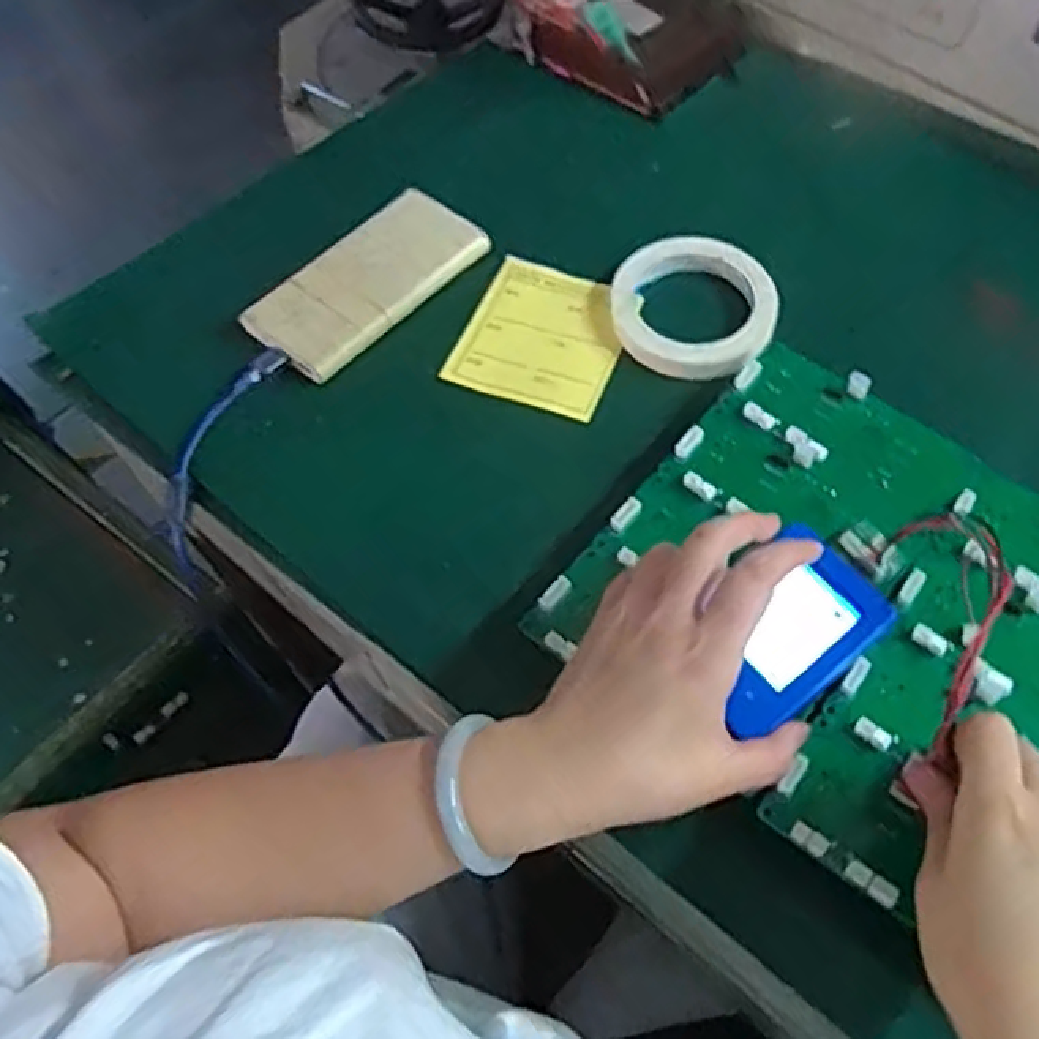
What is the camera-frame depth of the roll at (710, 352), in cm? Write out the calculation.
Opposite edges: (609, 306), (780, 306)
True size parallel to the image plane ≈ 10.8 cm
Apparent size = 780 - 609 = 171 px
Focal length ≈ 920 px
Depth = focal length * true size / apparent size = 920 * 10.8 / 171 = 58.1 cm
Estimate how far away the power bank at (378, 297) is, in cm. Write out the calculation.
Opposite edges: (268, 348), (447, 207)
True size parallel to the image plane ≈ 14.6 cm
Apparent size = sqrt((447 - 268)^2 + (348 - 207)^2) = 228 px
Depth = focal length * true size / apparent size = 920 * 14.6 / 228 = 58.9 cm
